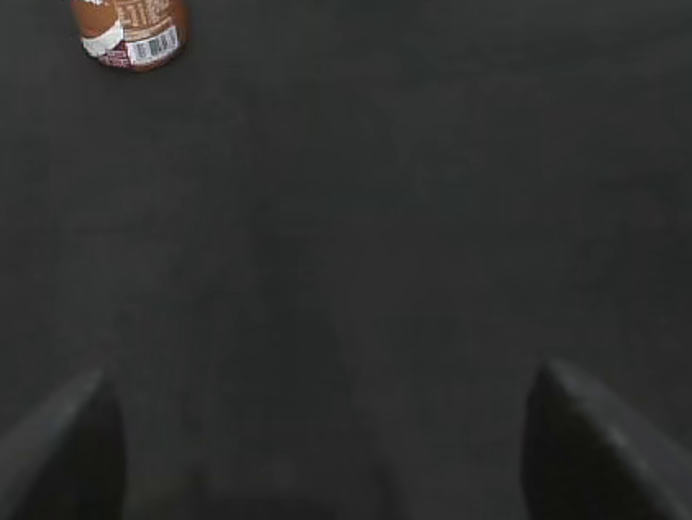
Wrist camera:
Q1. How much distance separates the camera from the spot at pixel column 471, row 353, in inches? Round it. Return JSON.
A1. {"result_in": 11}

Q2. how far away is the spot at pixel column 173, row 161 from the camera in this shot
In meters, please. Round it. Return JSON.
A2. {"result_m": 0.34}

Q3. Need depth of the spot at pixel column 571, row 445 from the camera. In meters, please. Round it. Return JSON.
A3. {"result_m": 0.10}

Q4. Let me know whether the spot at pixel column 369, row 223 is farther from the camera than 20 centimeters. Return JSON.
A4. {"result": true}

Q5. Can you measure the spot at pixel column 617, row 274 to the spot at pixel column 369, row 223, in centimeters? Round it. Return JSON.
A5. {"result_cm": 9}

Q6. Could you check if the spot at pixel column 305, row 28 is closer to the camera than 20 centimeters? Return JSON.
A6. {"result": false}

